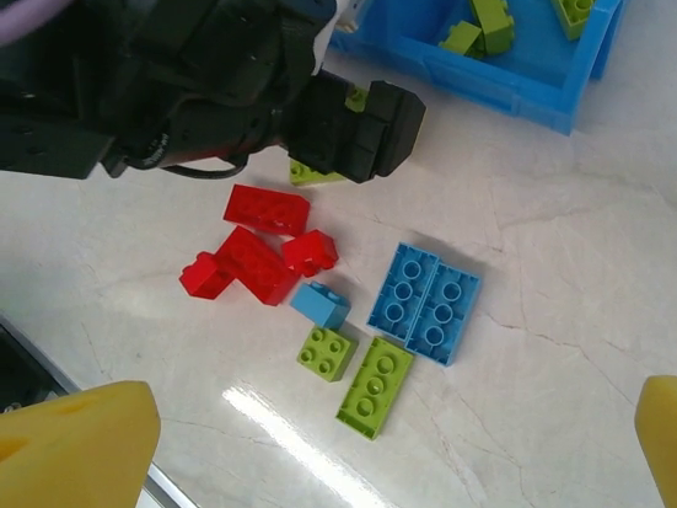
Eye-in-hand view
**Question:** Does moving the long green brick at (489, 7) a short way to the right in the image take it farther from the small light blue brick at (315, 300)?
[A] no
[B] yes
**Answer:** B

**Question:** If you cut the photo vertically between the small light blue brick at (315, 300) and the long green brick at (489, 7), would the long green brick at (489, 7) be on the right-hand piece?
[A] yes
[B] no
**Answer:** A

